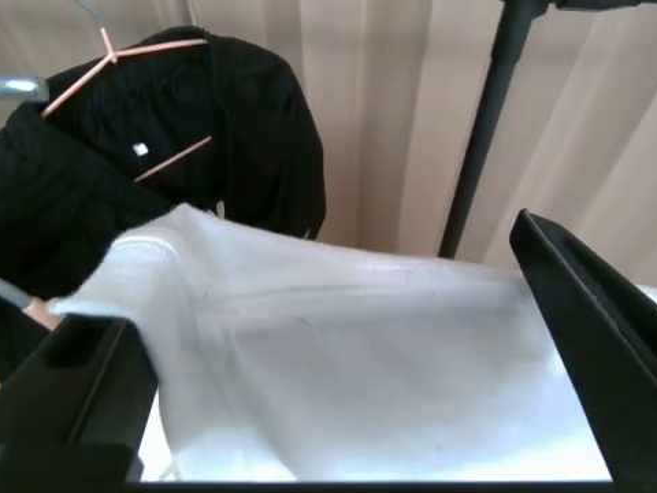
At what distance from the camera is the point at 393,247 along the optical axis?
106.6 centimetres

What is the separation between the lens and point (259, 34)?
741 millimetres

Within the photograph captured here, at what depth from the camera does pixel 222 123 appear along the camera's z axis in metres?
0.53

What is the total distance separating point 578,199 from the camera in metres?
0.90

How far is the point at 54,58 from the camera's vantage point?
0.84 m

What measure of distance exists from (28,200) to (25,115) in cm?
8.5

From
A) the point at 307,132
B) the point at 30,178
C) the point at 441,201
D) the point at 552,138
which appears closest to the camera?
the point at 30,178

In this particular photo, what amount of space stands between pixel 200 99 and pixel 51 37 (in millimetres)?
523

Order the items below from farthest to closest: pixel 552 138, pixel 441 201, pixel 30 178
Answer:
1. pixel 441 201
2. pixel 552 138
3. pixel 30 178

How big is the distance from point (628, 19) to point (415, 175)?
418mm

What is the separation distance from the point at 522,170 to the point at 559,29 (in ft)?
0.89

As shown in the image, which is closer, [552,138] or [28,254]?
[28,254]

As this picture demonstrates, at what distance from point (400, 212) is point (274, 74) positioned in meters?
0.52

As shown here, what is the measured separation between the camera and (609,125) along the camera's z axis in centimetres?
77.2

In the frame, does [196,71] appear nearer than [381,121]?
Yes

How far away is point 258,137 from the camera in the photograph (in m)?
0.57

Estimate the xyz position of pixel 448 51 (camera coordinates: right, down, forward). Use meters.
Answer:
(0.195, -0.319, 0.719)

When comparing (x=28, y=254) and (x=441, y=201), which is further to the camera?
(x=441, y=201)

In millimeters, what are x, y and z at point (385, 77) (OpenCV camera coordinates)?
(100, -298, 776)

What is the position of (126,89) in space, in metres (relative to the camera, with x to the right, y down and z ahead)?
(-0.221, -0.172, 0.476)

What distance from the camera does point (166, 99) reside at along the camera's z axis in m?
0.50

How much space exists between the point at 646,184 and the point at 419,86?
19.04 inches

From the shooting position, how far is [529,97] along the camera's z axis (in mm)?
762
